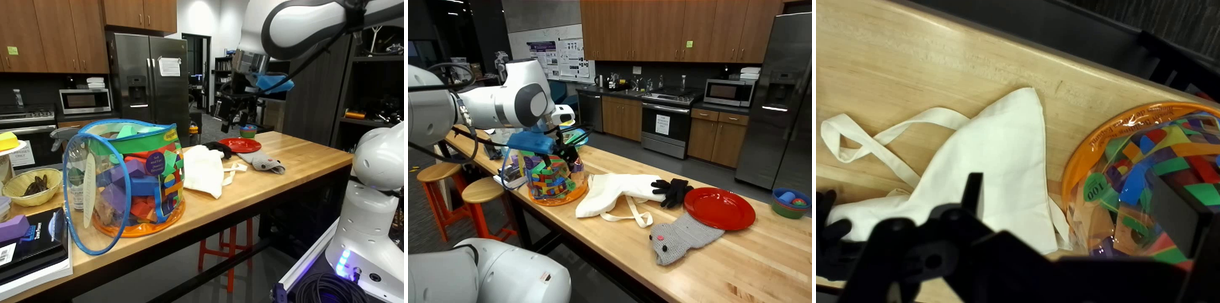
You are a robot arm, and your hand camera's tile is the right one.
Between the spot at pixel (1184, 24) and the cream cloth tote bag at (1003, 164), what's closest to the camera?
That would be the cream cloth tote bag at (1003, 164).
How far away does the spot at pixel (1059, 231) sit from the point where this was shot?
Its depth is about 52.3 centimeters.
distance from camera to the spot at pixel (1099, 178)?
About 41.2 centimeters from the camera.
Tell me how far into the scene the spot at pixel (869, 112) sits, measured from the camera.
Estimated at 41.6 centimeters.
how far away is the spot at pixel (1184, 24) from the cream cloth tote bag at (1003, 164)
About 128.9 centimeters apart.
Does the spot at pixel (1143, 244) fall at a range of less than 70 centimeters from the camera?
Yes
